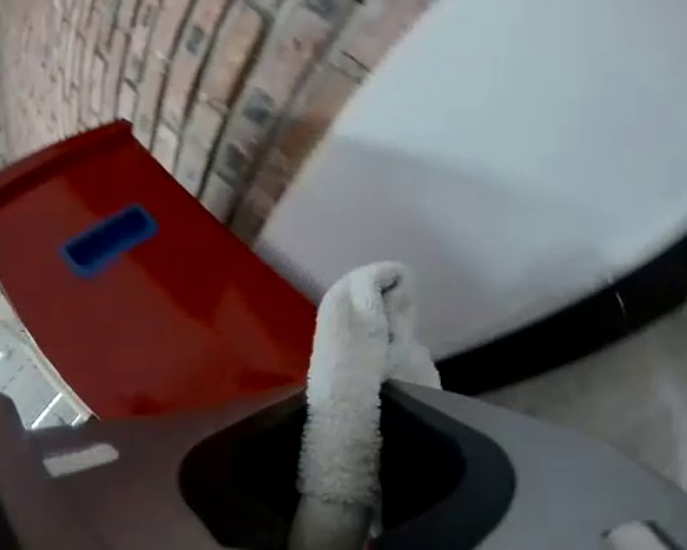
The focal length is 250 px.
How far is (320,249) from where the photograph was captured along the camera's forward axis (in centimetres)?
26.0

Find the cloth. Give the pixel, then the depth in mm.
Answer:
[347, 399], 87 mm

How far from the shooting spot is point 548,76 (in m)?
0.10

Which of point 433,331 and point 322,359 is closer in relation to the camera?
point 322,359

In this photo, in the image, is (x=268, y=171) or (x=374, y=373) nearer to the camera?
(x=374, y=373)

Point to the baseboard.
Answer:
[630, 287]

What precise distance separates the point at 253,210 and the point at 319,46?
20.8cm

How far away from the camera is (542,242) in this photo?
0.16 meters

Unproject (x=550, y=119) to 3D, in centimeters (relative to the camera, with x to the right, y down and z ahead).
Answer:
(13.5, -10.1, 11.9)

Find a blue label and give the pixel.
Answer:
(104, 242)

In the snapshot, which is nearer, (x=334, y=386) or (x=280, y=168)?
(x=334, y=386)

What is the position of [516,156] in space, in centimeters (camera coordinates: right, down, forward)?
(11.9, -8.1, 14.2)

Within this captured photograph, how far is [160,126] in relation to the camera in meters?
0.28

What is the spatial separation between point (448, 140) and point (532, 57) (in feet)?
0.26

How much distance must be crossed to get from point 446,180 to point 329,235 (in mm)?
121

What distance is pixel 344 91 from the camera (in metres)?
0.20

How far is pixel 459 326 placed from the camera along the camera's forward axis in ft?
0.79

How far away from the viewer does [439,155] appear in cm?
16.4

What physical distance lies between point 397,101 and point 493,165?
0.08 meters

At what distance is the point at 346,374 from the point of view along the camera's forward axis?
0.09 m
